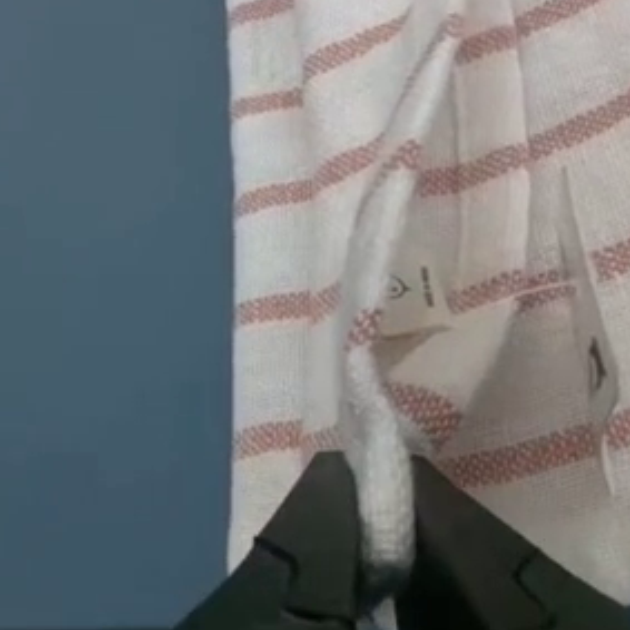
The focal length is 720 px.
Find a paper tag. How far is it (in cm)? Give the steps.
Location: (412, 312)
Edges: (416, 245), (416, 332)
Apparent span = 332 - 245 = 87 px
Physical span ~ 1.7 cm
Distance from the camera = focal length * physical span / apparent span = 720 * 1.7 / 87 = 14.1 cm
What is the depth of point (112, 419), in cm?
19.9
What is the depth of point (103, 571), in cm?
18.6
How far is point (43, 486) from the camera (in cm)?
20.5
